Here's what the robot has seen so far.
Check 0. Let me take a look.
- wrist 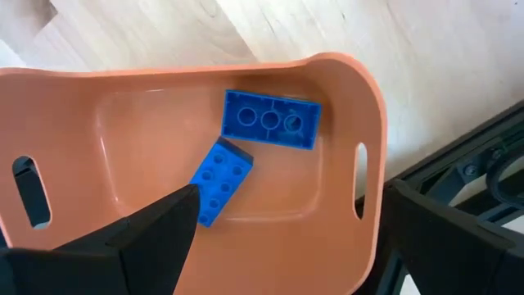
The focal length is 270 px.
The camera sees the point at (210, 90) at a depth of 7.5 inches.
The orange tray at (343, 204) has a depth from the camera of 6.9 inches.
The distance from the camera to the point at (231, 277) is 6.9 inches.
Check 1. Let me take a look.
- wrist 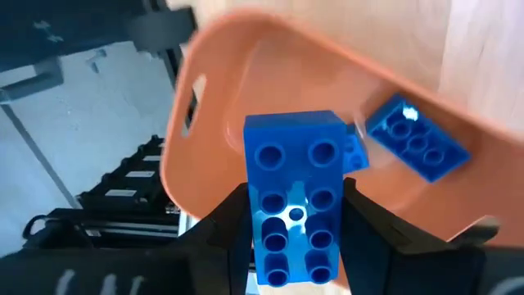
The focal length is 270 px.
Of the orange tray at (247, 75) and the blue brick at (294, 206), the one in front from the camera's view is the blue brick.
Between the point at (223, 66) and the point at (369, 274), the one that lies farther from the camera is the point at (223, 66).
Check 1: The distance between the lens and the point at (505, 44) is 6.1 inches.
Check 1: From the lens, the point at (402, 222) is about 2.8 inches away.
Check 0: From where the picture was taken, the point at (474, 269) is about 2.5 inches away.
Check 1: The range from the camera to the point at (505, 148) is 6.3 inches.
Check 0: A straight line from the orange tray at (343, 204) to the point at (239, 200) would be 3.3 inches long.
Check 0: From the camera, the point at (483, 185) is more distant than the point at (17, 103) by 2.1 inches.
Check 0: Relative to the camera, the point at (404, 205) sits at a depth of 3.5 inches.
